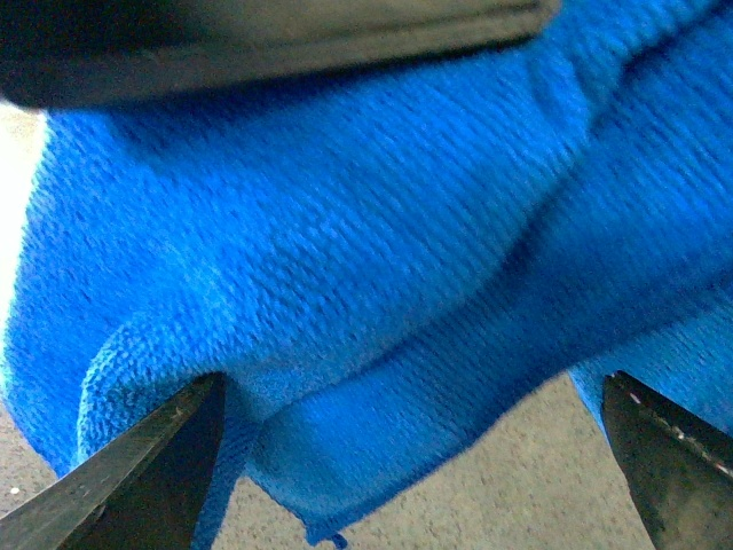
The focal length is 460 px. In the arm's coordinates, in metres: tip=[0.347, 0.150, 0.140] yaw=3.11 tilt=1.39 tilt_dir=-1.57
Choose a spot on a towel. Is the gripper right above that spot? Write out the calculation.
Towel: at (391, 246)
Where the gripper would land: (402, 383)
Error right in the image ≈ 0.001 m
Error up in the image ≈ -0.007 m (as if seen from straight overhead; perspective puts the point's pixel above the landing spot)
Image right, in the arm's axes = (cos(yaw), sin(yaw)) = (cos(3.11), sin(3.11)) = (-1.000, 0.032)
Image up, in the arm's axes = (-sin(yaw), cos(yaw)) = (-0.032, -1.000)
Move = error right × image right + error up × image up = 0.001 × (-1.000, 0.032) + (-0.007) × (-0.032, -1.000) = (-0.001, 0.007) m
New position = tip + move = (0.347, 0.150) + (-0.001, 0.007) = (0.346, 0.157) m
Length of the move = √((-0.001)² + 0.007²) = 0.007 m
Lined up (within 0.02 m)? 0.007 < 0.02, so yes
